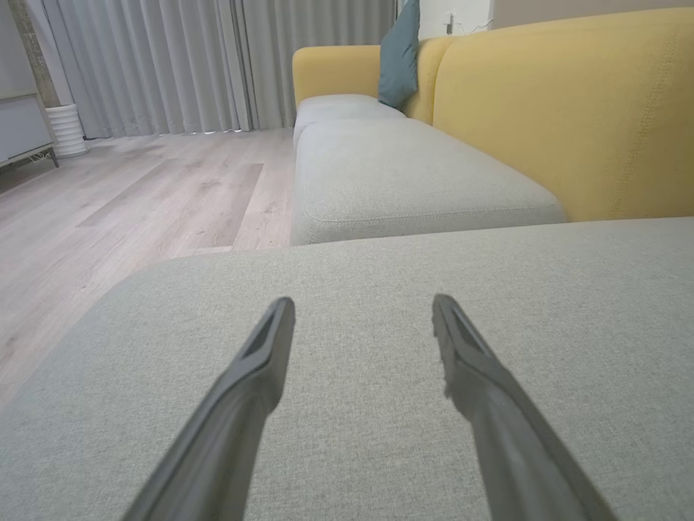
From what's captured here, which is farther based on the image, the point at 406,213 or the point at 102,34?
the point at 102,34

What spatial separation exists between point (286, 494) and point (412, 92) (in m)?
1.867

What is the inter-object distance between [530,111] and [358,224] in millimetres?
575

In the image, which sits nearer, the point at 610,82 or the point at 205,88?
the point at 610,82

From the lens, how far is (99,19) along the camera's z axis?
120.60 inches

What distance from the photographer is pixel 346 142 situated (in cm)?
108.4

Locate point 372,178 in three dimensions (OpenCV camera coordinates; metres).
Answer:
(0.056, -0.177, 0.773)

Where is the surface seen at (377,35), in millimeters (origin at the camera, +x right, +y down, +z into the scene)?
(281, -2097, 3335)

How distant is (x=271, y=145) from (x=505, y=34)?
84.71 inches

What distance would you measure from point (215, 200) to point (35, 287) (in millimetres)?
827

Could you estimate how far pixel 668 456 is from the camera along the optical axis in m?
0.202

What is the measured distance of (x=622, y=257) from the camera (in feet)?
1.307

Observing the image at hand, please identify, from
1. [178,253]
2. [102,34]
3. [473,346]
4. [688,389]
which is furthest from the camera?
[102,34]

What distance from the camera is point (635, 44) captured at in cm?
58.8

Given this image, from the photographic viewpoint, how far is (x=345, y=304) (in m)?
0.352

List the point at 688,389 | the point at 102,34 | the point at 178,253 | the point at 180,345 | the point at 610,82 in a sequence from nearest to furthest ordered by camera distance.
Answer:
the point at 688,389 → the point at 180,345 → the point at 610,82 → the point at 178,253 → the point at 102,34

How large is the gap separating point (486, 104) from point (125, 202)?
1.728 meters

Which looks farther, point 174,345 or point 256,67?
point 256,67

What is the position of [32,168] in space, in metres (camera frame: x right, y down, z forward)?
(-2.232, -0.657, 2.543)

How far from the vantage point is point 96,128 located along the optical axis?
3.451 m

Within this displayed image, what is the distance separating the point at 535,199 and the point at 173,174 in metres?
2.147

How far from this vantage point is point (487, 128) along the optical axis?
1.093 meters

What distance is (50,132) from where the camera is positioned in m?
2.465
